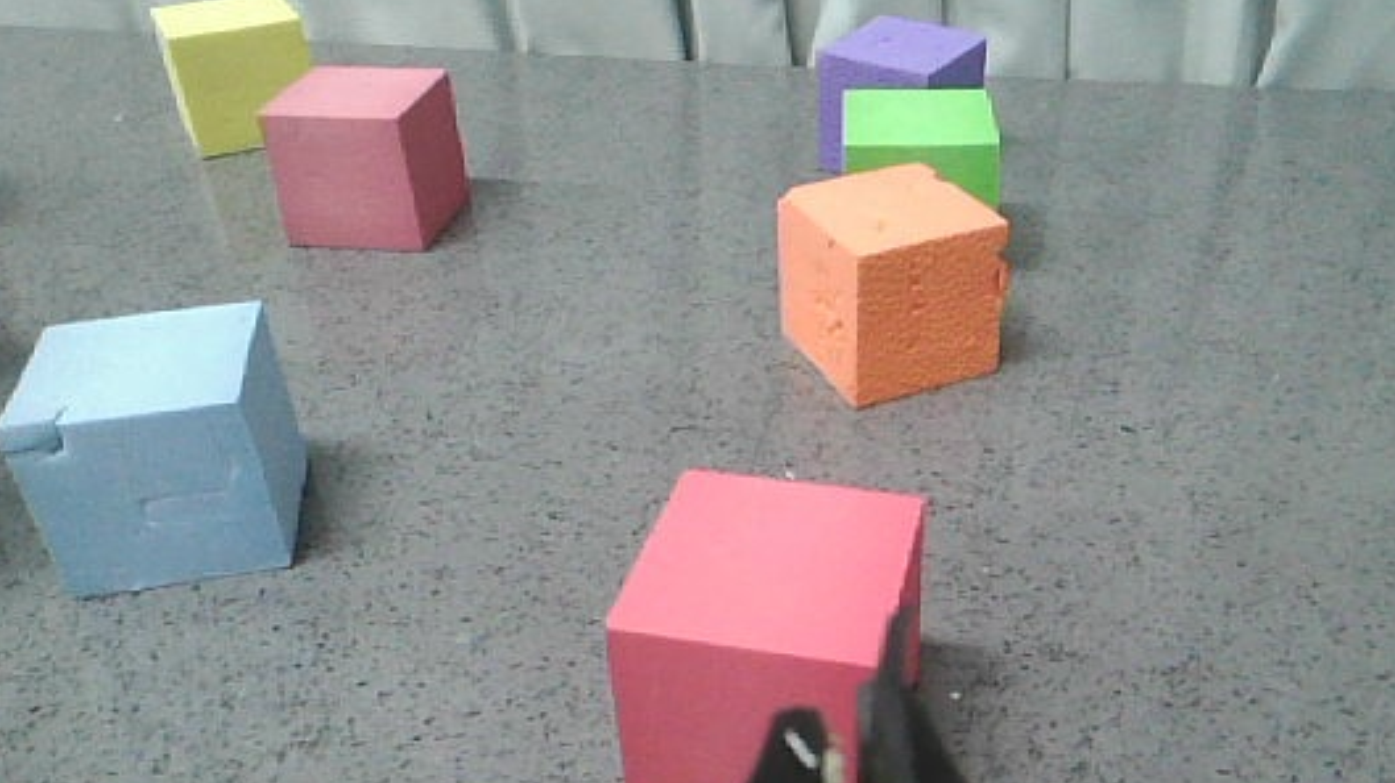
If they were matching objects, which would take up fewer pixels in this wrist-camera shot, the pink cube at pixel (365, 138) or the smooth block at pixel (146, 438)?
The pink cube
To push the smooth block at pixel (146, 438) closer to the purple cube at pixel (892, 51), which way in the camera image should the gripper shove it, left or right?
Right
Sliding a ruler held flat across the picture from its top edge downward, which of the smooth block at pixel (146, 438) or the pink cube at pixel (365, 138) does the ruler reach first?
The pink cube
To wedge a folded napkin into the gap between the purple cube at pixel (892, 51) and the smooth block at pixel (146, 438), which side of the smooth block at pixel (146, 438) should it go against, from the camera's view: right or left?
Right
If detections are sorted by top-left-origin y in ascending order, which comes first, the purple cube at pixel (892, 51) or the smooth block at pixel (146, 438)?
The purple cube
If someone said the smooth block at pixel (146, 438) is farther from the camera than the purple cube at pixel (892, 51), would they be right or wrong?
Wrong
